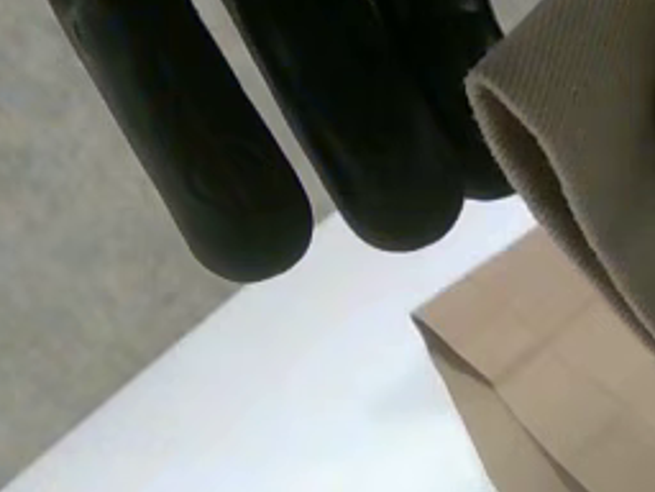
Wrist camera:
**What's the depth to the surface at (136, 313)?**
76.5 cm

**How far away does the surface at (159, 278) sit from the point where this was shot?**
76.2 cm

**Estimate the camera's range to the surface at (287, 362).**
61.5 cm

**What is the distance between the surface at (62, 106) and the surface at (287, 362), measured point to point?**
24.4 cm

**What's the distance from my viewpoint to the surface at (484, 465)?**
40.2 cm

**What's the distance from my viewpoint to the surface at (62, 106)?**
71.6 cm

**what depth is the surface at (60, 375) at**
76.4 cm

